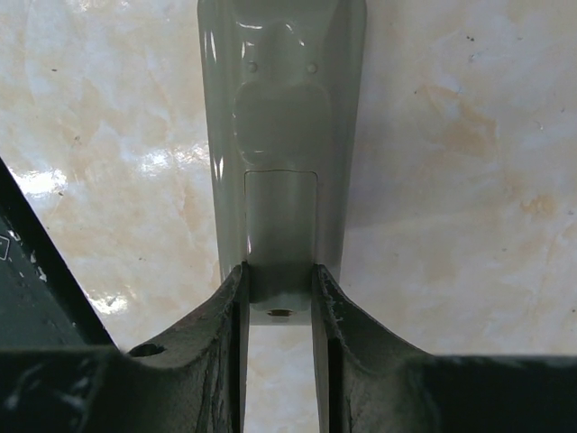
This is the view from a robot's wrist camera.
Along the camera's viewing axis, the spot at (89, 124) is 14.3 cm out.
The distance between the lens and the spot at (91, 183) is 15.6 cm.
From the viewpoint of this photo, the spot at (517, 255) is 17.3 cm away.
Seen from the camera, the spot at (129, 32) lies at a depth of 12.6 cm.
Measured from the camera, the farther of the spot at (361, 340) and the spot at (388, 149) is the spot at (388, 149).
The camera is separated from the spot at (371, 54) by 12.9 cm.
